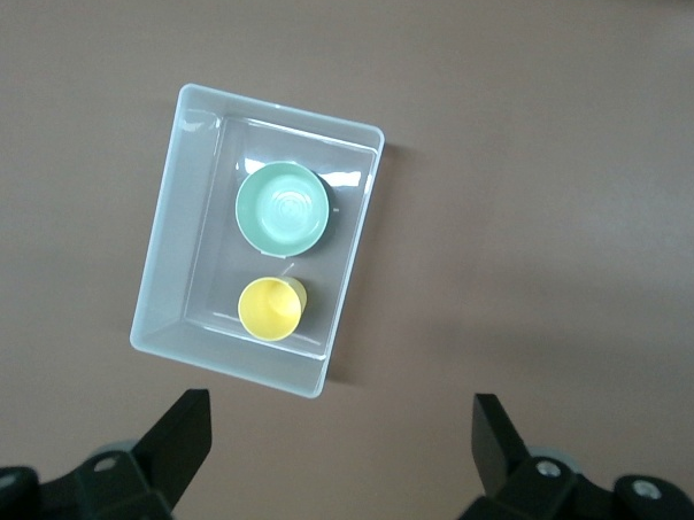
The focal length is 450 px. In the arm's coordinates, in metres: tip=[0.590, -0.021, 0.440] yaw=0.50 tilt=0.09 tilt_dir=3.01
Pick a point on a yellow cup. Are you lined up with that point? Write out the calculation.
Yellow cup: at (271, 302)
Where the gripper would land: (387, 282)
Offset right in the picture ≈ -0.144 m
Offset up in the picture ≈ -0.017 m
Picture right, in the arm's axes = (cos(yaw), sin(yaw)) = (cos(0.50), sin(0.50)) = (0.878, 0.479)
Picture up, in the arm's axes = (-sin(yaw), cos(yaw)) = (-0.479, 0.878)
Move = offset right · picture right + offset up · picture up = -0.144 · (0.878, 0.479) + (-0.017) · (-0.479, 0.878) = (-0.118, -0.084) m
Target = tip + move = (0.590, -0.021) + (-0.118, -0.084) = (0.472, -0.105) m
Distance to move = √((-0.118)² + (-0.084)²) = 0.145 m
Lined up (within 0.02 m)? 0.145 ≥ 0.02, so no
